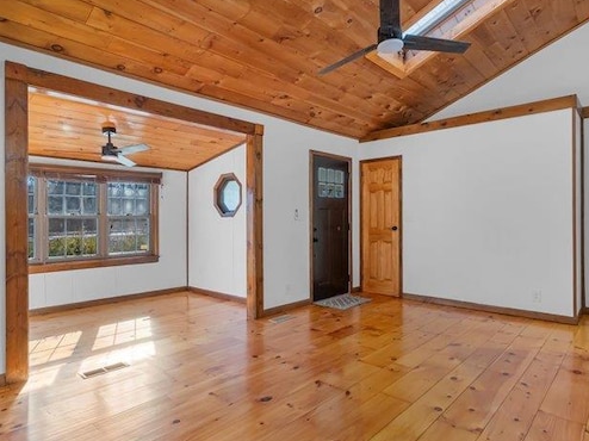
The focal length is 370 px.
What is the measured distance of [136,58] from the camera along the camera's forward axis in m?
3.08

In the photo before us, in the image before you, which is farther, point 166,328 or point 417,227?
point 417,227

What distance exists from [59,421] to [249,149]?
3.19m

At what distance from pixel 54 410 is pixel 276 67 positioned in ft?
11.1

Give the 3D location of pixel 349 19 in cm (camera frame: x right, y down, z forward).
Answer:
(48, -178, 334)

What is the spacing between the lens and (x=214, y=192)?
5726 mm

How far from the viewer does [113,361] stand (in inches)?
121

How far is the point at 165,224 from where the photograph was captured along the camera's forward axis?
599 centimetres

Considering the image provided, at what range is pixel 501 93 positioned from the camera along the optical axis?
17.5 feet

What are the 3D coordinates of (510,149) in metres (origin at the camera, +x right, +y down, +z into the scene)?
(2.62, -0.86, 4.70)

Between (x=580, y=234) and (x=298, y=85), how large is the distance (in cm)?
380

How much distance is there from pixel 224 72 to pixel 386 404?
3.13m

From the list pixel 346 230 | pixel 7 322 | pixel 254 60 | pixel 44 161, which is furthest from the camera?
pixel 346 230

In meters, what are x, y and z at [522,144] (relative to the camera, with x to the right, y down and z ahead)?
(2.71, -0.90, 4.61)

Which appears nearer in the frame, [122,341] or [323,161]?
[122,341]

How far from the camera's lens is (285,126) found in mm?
4875

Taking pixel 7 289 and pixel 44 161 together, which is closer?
pixel 7 289

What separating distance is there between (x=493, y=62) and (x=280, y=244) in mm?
3625

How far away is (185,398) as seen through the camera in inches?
96.0

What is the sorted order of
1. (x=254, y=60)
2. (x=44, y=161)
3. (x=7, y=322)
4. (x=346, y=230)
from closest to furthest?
(x=7, y=322) < (x=254, y=60) < (x=44, y=161) < (x=346, y=230)

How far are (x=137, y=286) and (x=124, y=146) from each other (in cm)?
216

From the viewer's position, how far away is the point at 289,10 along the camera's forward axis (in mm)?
3046

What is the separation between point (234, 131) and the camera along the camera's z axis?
13.8 feet
